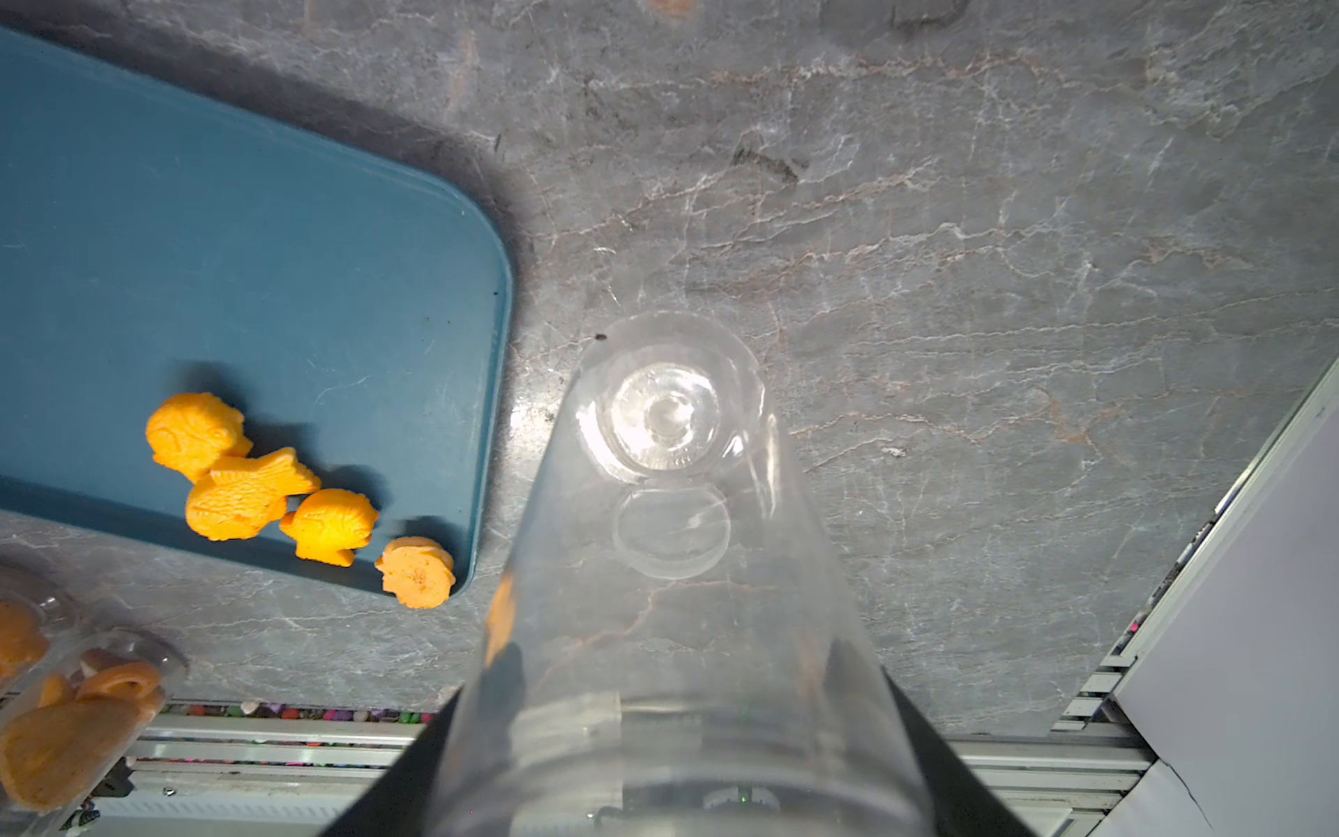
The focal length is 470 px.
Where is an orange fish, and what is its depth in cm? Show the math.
Position in the image: (239, 495)
Endpoints: (195, 531), (294, 453)
Apparent size = sqrt((294 - 195)**2 + (531 - 453)**2) = 126 px
Real size ~ 6.0 cm
Distance from the camera = focal length * real size / apparent size = 470 * 6.0 / 126 = 22.4 cm
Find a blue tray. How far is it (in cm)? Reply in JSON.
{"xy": [225, 257], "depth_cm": 19.5}
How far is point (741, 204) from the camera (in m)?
0.187
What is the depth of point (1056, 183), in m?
0.183
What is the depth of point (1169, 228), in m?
0.190
